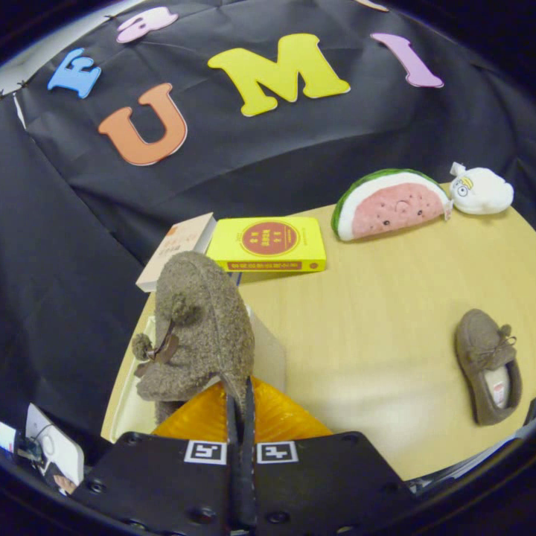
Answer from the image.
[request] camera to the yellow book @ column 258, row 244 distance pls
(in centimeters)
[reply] 52.9 centimeters
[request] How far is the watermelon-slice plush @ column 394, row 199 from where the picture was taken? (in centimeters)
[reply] 43.3 centimeters
